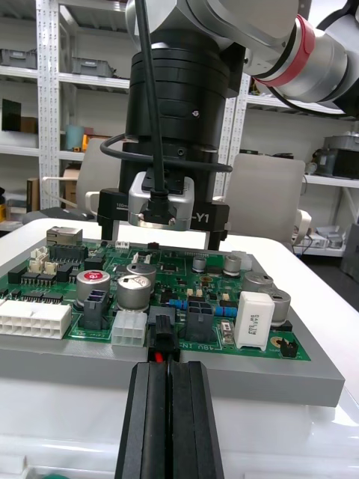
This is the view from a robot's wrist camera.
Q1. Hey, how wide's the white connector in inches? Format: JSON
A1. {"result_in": 0.6}

